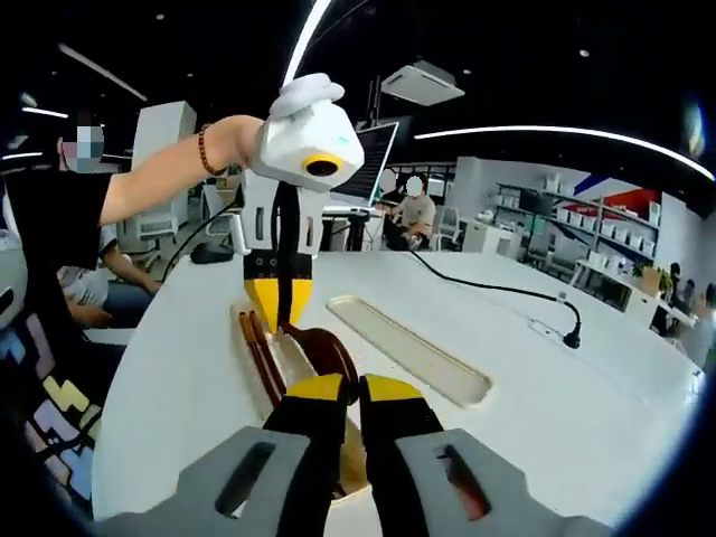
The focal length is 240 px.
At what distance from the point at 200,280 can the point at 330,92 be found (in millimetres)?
367

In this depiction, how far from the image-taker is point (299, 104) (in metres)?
0.123

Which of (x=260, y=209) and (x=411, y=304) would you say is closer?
(x=260, y=209)

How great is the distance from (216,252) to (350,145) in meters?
0.413

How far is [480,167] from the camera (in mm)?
4782

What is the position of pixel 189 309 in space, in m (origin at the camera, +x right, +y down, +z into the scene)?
(-0.225, 0.056, 0.261)

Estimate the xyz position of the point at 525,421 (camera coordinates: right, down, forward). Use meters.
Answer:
(0.161, 0.145, 0.143)

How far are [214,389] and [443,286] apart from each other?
1.463 ft

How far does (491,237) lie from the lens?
9.555ft

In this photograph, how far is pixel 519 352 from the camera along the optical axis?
25.4cm

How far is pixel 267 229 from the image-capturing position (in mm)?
174

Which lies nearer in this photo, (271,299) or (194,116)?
(271,299)

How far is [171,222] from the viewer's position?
6.484ft

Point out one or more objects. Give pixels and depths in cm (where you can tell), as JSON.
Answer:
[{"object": "spoon", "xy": [322, 345], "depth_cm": 13.9}, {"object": "black cable", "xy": [503, 289]}]

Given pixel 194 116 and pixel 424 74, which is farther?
pixel 194 116

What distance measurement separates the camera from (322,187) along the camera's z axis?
194 mm

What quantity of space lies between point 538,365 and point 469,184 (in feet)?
19.216

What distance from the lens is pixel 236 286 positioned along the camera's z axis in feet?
1.151
